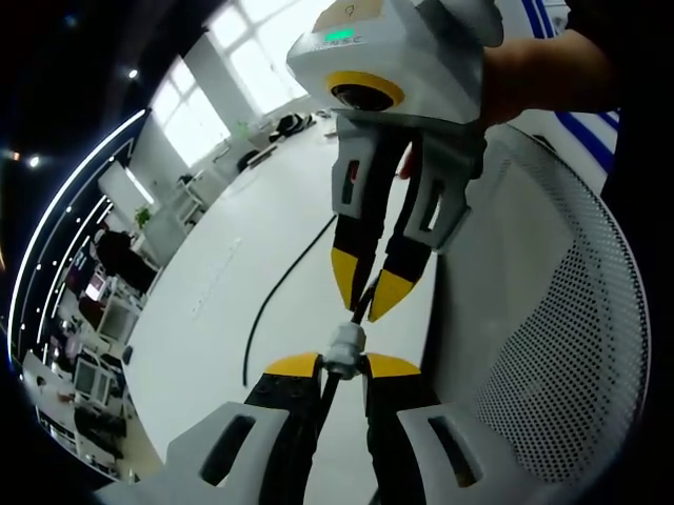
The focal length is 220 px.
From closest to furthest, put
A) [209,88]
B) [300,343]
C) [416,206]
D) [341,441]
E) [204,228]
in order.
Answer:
[416,206] < [341,441] < [300,343] < [204,228] < [209,88]

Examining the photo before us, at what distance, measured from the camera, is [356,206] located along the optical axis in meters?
0.122

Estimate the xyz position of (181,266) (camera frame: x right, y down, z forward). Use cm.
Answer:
(-68.2, 5.8, 77.9)

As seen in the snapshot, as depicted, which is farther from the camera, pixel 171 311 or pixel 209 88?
pixel 209 88

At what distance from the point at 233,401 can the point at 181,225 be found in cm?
129.5

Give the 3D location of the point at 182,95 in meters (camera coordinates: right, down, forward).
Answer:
(-2.433, -2.442, 2.103)

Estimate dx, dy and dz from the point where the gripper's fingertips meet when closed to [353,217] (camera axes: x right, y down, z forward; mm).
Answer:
(4, -79, 9)

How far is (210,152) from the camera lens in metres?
2.937

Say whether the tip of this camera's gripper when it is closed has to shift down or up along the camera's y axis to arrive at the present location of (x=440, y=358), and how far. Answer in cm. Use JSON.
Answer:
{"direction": "down", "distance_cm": 7.9}

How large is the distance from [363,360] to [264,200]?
0.778 metres

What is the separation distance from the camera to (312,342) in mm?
337

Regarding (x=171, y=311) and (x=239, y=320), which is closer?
(x=239, y=320)

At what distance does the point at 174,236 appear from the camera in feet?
3.915

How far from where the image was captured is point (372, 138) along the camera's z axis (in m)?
0.106

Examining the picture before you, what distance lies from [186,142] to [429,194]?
434.2 cm

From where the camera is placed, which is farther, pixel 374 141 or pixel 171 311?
pixel 171 311

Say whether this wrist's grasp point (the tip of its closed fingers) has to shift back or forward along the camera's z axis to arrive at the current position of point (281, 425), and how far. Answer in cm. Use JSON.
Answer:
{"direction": "back", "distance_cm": 6.7}

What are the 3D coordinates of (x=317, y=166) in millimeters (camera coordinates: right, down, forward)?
(-84, -320, 778)

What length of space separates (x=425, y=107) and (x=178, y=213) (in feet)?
11.353

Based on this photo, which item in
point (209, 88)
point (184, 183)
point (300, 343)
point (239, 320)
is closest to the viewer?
point (300, 343)

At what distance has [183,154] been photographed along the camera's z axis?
3.086 m

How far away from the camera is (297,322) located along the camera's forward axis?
375 millimetres

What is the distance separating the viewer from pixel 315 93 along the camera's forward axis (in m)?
0.070

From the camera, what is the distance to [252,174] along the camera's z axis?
3.689ft

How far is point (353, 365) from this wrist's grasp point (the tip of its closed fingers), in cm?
1.1

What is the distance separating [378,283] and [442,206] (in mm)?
56

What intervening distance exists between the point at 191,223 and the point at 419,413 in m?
3.777
